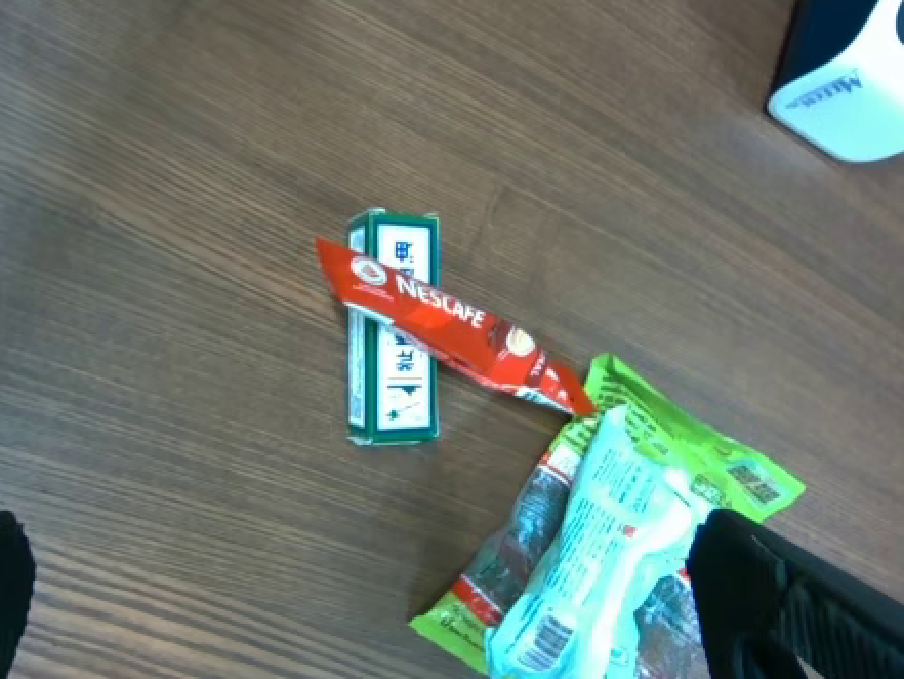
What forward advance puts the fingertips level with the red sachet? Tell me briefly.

178 mm more.

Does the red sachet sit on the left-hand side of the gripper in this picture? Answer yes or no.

no

